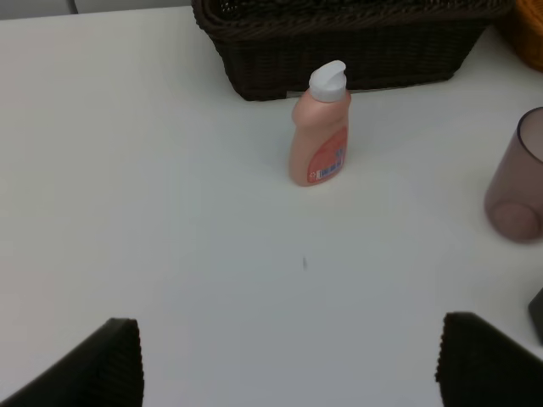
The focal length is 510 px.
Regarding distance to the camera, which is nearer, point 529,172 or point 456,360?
point 456,360

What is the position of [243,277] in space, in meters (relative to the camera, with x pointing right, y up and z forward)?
(-0.027, -0.059, 0.426)

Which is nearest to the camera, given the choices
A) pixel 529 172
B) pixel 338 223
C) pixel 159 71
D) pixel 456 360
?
pixel 456 360

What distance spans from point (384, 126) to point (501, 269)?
0.189m

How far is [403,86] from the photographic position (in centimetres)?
56.7

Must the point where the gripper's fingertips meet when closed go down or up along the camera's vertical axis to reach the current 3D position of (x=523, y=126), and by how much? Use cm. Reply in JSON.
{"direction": "up", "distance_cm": 9.3}

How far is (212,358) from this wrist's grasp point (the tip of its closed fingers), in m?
0.278

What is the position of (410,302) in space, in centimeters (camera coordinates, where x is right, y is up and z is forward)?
(10.7, -7.7, 41.4)

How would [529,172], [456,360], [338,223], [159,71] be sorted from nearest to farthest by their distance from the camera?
1. [456,360]
2. [529,172]
3. [338,223]
4. [159,71]

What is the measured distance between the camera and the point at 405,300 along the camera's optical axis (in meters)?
0.415

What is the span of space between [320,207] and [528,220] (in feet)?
0.562

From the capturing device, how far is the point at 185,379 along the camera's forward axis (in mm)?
374

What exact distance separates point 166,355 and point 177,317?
3.1cm

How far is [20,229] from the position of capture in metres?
0.454

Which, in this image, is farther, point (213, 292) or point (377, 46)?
point (377, 46)

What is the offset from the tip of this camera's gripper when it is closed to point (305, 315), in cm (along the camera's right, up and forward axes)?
(2.0, -5.6, 28.2)

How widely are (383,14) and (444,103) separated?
15.0 cm

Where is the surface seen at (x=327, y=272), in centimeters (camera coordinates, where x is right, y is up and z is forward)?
(4.3, -5.5, 43.1)

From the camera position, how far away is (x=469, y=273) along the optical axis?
43.1 centimetres

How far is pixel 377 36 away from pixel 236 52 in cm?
13.3

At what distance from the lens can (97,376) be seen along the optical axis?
0.319 feet

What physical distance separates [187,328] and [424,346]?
18.1 cm

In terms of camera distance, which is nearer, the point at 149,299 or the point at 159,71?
the point at 149,299

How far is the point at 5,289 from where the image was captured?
1.367 feet

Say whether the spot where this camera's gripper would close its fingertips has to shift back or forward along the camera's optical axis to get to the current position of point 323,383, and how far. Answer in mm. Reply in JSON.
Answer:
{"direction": "forward", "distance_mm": 249}

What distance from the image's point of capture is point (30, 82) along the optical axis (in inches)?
22.82

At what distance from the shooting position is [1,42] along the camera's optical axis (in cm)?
62.7
